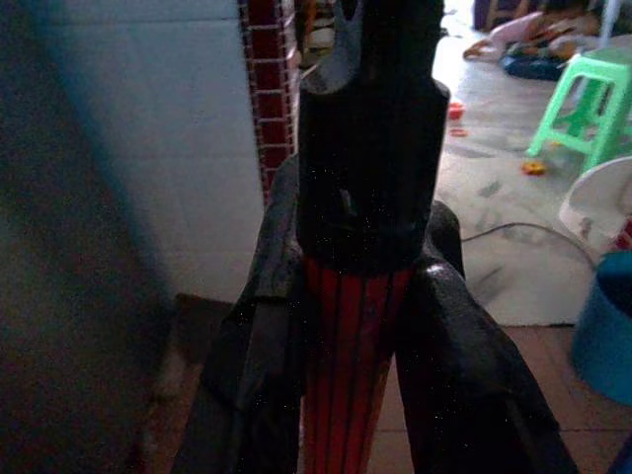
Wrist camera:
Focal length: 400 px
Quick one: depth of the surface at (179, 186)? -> about 817 mm
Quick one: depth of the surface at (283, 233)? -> about 77 mm
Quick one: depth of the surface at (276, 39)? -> about 634 mm
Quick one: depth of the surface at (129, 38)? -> about 647 mm
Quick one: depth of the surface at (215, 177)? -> about 798 mm
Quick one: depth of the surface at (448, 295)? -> about 68 mm
